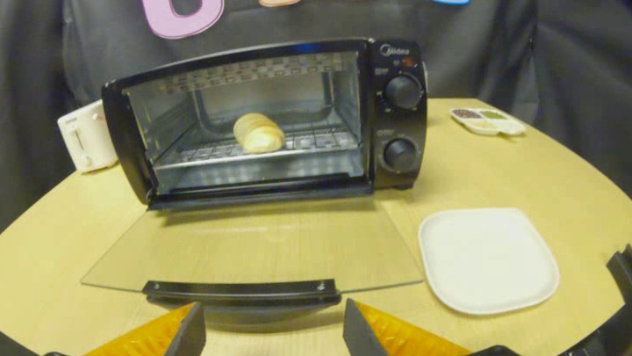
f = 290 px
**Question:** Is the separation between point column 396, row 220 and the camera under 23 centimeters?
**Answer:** Nope

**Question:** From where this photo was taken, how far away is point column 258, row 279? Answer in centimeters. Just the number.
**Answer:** 24.1

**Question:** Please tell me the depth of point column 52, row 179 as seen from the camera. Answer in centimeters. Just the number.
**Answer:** 65.6

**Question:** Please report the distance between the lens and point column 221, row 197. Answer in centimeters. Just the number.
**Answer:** 33.8

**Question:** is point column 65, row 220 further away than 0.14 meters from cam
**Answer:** Yep

